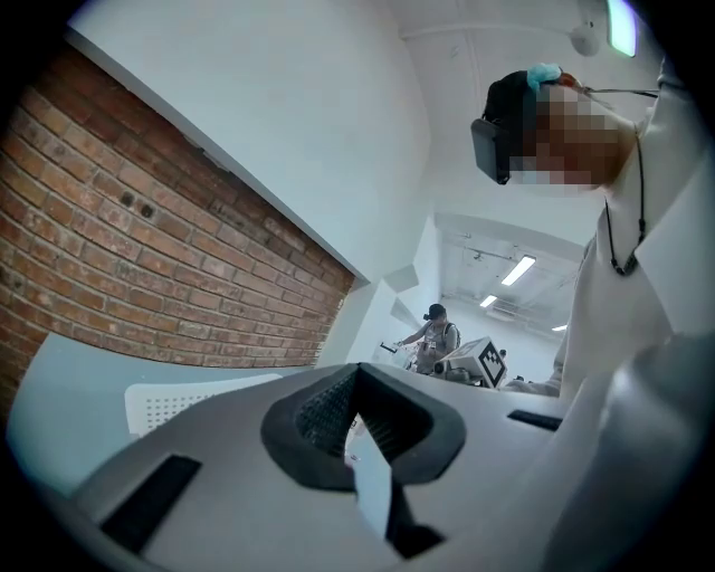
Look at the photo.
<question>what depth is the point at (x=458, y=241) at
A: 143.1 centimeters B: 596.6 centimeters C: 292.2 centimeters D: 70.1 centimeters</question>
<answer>C</answer>
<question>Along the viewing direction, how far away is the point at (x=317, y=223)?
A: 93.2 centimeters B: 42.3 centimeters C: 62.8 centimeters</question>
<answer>C</answer>
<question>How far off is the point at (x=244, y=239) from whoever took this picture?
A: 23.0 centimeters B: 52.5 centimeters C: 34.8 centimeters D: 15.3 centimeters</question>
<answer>B</answer>
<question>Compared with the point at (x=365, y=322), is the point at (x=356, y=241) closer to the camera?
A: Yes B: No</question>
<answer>A</answer>
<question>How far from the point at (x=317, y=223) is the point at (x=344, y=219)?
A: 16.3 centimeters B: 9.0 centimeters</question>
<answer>A</answer>
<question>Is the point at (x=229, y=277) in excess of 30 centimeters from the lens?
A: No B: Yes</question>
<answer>B</answer>
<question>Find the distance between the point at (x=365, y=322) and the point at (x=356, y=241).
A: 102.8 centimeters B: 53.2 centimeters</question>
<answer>B</answer>
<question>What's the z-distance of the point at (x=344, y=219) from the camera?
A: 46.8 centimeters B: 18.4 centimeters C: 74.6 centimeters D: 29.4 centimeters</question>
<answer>C</answer>
